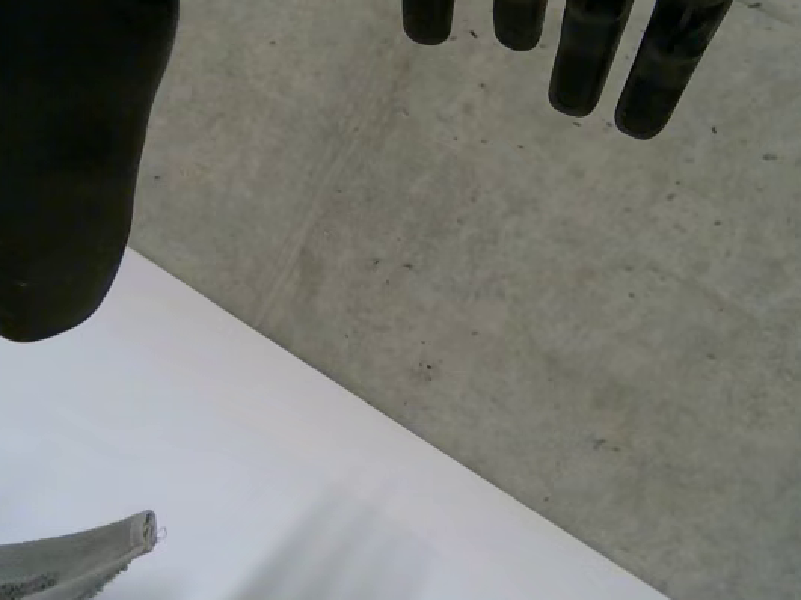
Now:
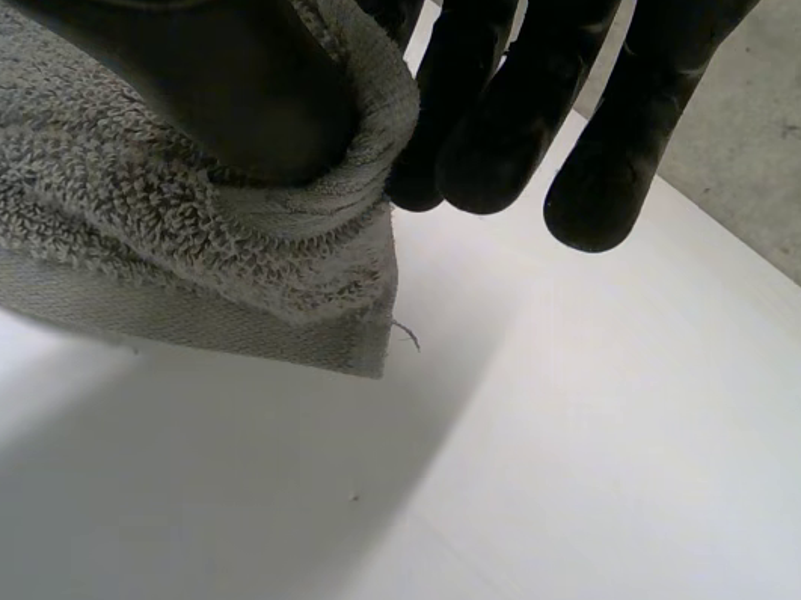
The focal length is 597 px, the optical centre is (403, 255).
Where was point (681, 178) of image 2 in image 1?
[522, 490]
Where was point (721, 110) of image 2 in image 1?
[541, 430]
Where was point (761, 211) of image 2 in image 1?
[595, 515]
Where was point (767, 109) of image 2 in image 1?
[577, 427]
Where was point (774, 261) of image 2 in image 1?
[619, 560]
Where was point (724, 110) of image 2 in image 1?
[544, 430]
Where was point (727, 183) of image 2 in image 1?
[562, 492]
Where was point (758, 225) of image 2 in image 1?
[596, 528]
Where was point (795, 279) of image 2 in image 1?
[641, 576]
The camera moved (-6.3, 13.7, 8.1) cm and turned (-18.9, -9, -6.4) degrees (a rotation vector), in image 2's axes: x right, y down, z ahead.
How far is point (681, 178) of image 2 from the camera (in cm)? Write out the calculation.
Same point in image 1: (522, 490)
Lens distortion: small
Without the rotation = (522, 490) rotated by (18.9, 9, 6.4) degrees = (595, 303)
Parallax in y = 303 − 178 = 125 px
Pixels from centre = 303 − 255 = 48 px
Depth = (focal length × move down − pixels from centre × move ahead) ÷ parallax = (597 × 13.7 − 48 × 8.1) ÷ 125 = (8178.9 − 388.8) ÷ 125 = 7790.1 ÷ 125 = 62.3 cm
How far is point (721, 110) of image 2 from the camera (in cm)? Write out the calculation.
Same point in image 1: (541, 430)
Lens distortion: small
Without the rotation = (541, 430) rotated by (18.9, 9, 6.4) degrees = (626, 251)
Parallax in y = 251 − 110 = 141 px
Pixels from centre = 251 − 255 = -4 px
Depth = (focal length × move down − pixels from centre × move ahead) ÷ parallax = (597 × 13.7 − (-4) × 8.1) ÷ 141 = (8178.9 − (-32.4)) ÷ 141 = 8211.3 ÷ 141 = 58.2 cm
